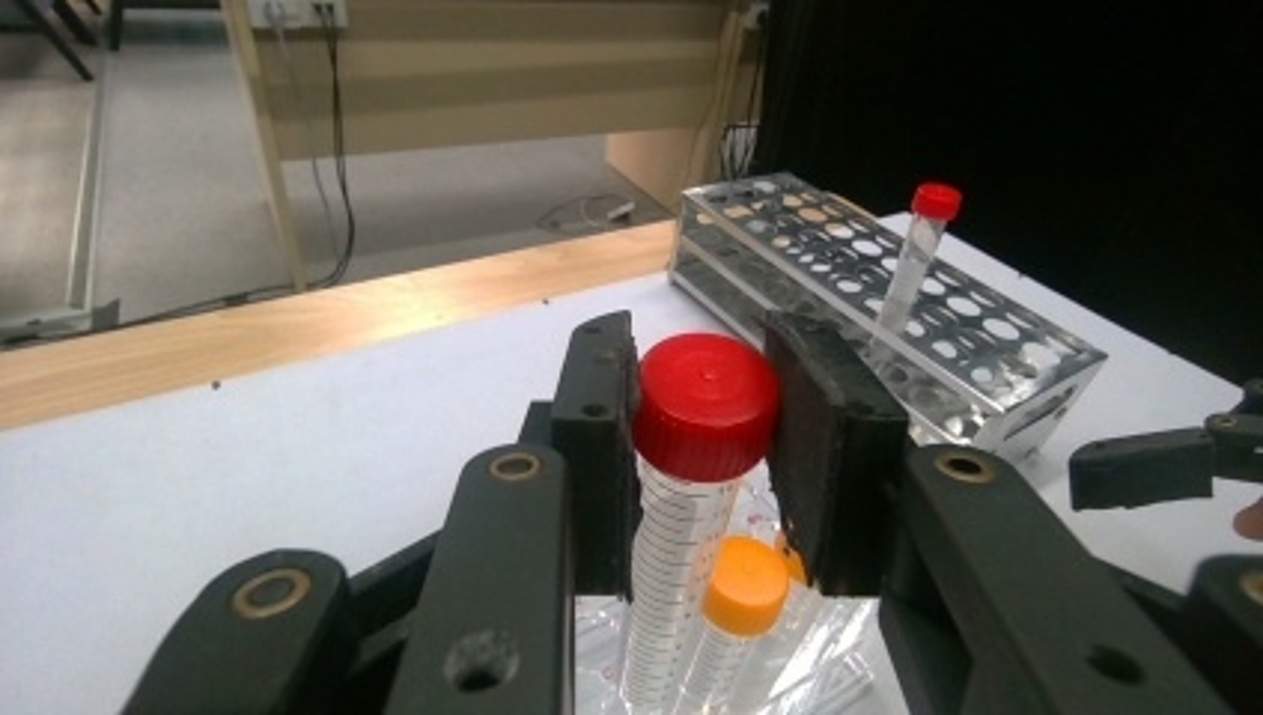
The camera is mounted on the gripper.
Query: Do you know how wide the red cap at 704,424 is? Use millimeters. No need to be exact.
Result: approx. 20 mm
